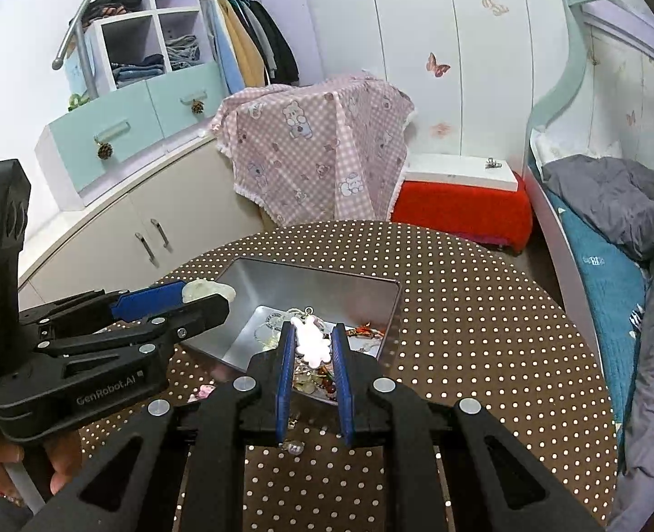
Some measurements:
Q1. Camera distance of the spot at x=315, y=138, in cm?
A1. about 82.8 centimeters

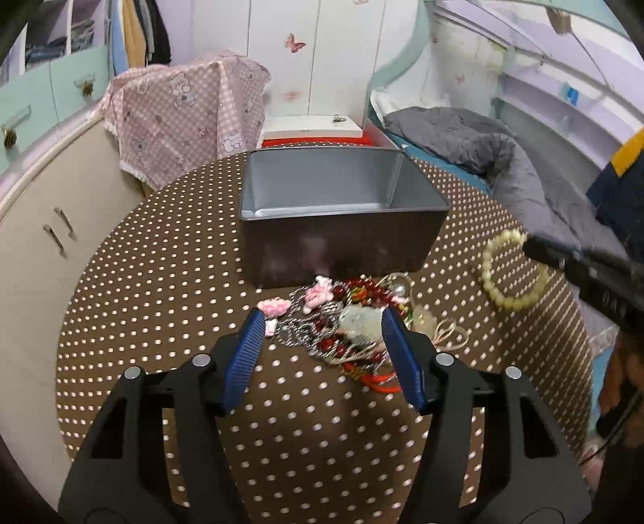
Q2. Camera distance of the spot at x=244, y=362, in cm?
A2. about 8.4 centimeters

